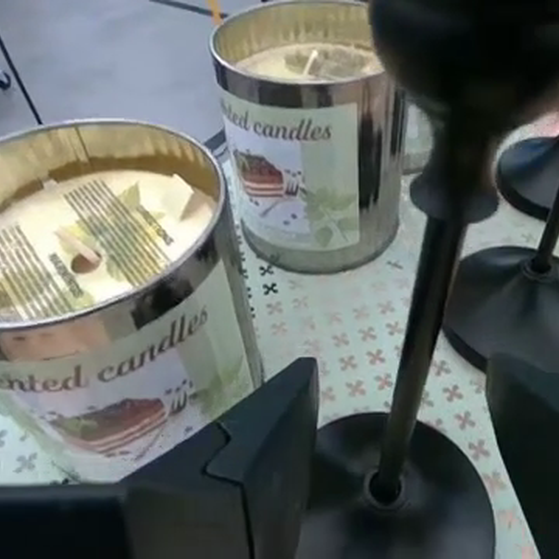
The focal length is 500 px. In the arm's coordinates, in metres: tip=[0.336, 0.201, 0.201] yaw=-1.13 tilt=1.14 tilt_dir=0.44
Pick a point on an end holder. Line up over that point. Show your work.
End holder: pixel (418, 311)
Spot straight below the gripper: (386, 467)
Gap right in the image ≈ 0.001 m
Gap up in the image ≈ -0.007 m (as if seen from straight overhead; perspective puts the point's pixel above the landing spot)
Image right, in the arm's axes = (cos(yaw), sin(yaw)) = (cos(-1.13), sin(-1.13)) = (0.427, -0.904)
Image up, in the arm's axes = (-sin(yaw), cos(yaw)) = (0.904, 0.427)
Move = gap right × image right + gap up × image up = 0.001 × (0.427, -0.904) + (-0.007) × (0.904, 0.427) = (-0.006, -0.004) m
Goal = tip + move = (0.336, 0.201) + (-0.006, -0.004) = (0.330, 0.197) m
Distance to move = √((-0.006)² + (-0.004)²) = 0.007 m
Lined up to begin with (within 0.02 m)? 0.007 < 0.02, so yes
